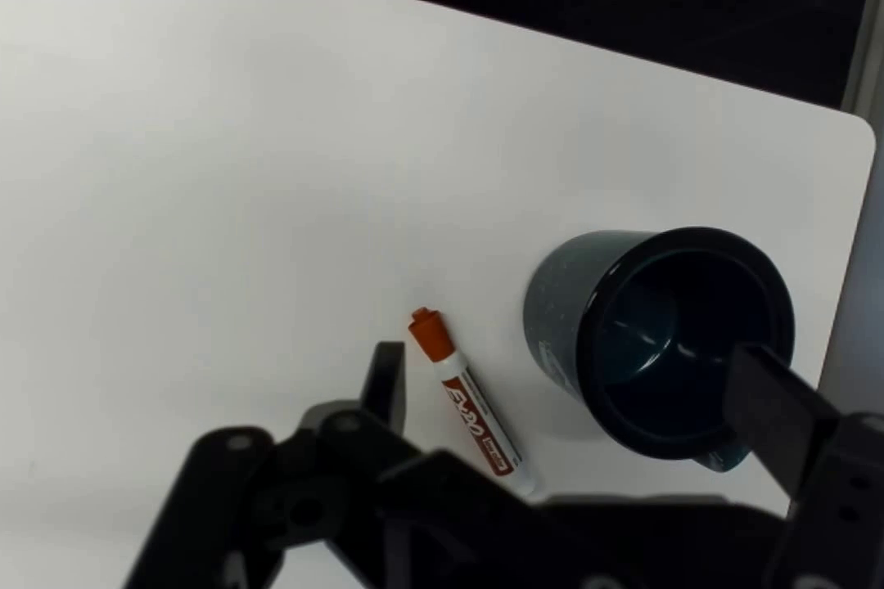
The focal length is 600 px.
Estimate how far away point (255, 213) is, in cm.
30.3
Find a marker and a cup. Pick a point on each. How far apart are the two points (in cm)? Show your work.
Marker: at (481, 413), depth ≈ 32.5 cm
Cup: at (561, 303), depth ≈ 27.7 cm
Offset in the image plane ≈ 6.9 cm
Depth offset = 32.5 − 27.7 = 4.8 cm
Distance = √(offset in the image plane² + depth offset²) = √(6.9² + 4.8²) = 8.4 cm
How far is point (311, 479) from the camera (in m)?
0.112
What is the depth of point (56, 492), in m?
0.304
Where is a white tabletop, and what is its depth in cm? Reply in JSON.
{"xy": [824, 136], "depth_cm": 35.8}
